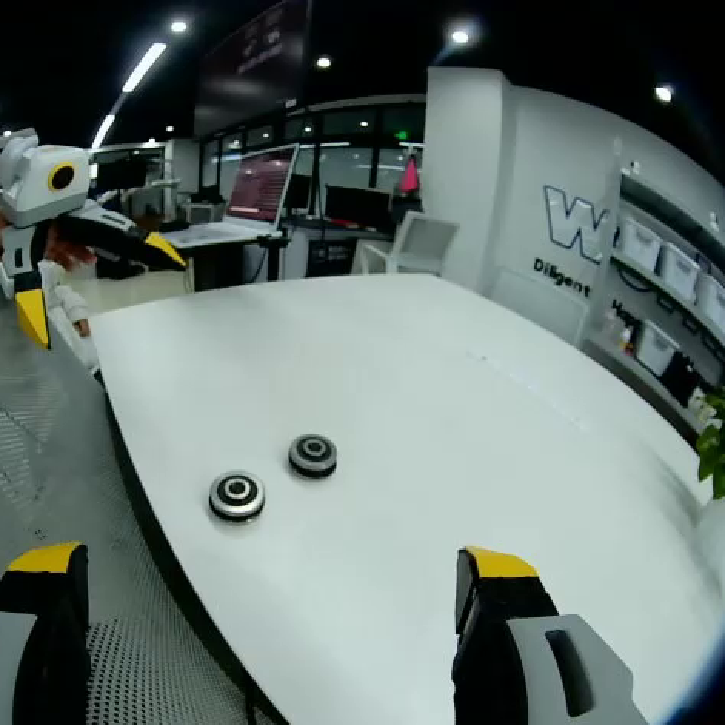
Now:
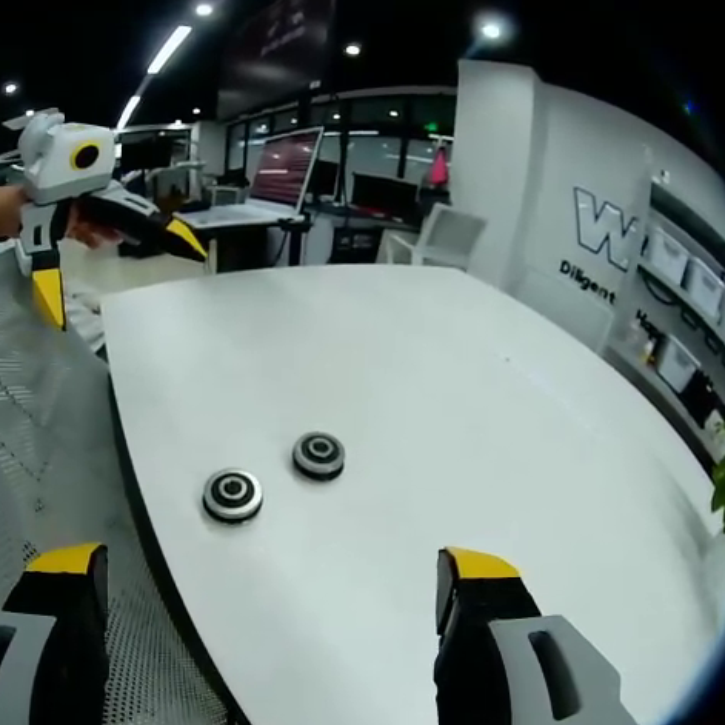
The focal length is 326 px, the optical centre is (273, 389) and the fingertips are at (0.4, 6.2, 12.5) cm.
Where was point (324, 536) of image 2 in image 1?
[324, 530]
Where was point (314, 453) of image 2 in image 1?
[309, 453]
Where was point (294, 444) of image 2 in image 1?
[290, 445]
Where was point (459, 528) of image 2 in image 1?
[453, 522]
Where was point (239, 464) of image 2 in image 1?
[241, 466]
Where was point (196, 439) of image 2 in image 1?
[195, 447]
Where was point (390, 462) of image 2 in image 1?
[380, 460]
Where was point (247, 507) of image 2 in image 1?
[251, 506]
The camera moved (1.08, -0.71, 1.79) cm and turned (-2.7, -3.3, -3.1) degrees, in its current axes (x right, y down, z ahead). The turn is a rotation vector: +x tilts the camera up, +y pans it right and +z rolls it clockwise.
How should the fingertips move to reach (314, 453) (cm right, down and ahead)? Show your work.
Match in image 1: (309, 453)
Lens distortion: small
With the camera's turn undone = (309, 453) rotated by (2.7, 3.3, 3.1) degrees = (325, 440)
Parallax in y = 440 - 453 = -13 px
Pixels from centre = 440 - 389 = 51 px
Depth = (focal length * move down - pixels from centre * move ahead) / parallax = (326 * (-0.71) - 51 * 1.79) / (-13) = (-231.46 - 91.29) / (-13) = -322.75 / (-13) = 24.8 cm
Right of the camera ~ 3.2 cm
Down from the camera ~ 5.0 cm
Offset = (right, down, depth) - fingertips = (3.2, 5.0, 24.8) - (0.4, 6.2, 12.5) = (2.8, -1.2, 12.3) cm
Between the fingers? no
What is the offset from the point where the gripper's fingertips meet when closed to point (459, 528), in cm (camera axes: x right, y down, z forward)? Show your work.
Match in image 1: (453, 522)
Lens distortion: too large to triangulate
Depth ~ 22.1 cm
Right of the camera ~ 15.5 cm
Down from the camera ~ 11.6 cm
Offset = (right, down, depth) - fingertips = (15.5, 11.6, 22.1) - (0.4, 6.2, 12.5) = (15.1, 5.4, 9.6) cm
Between the fingers? no
